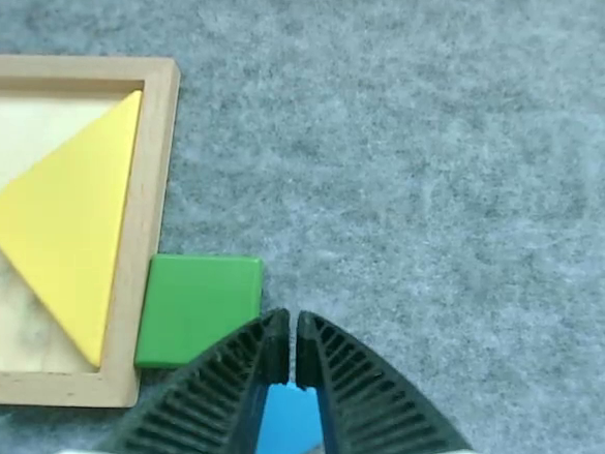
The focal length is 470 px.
1. Depth reading at the yellow triangle at column 63, row 234?
[A] 6cm [B] 10cm [C] 4cm [D] 15cm
[D] 15cm
2. Estimate how far from the lens the green square at column 199, row 309 is.
[A] 7cm [B] 15cm
[B] 15cm
3. Estimate depth: the spot at pixel column 390, row 275.
[A] 29cm [B] 8cm [C] 16cm
[C] 16cm
4. How far into the scene is the spot at pixel column 315, row 214, counting from the camera?
[A] 16cm [B] 8cm
[A] 16cm
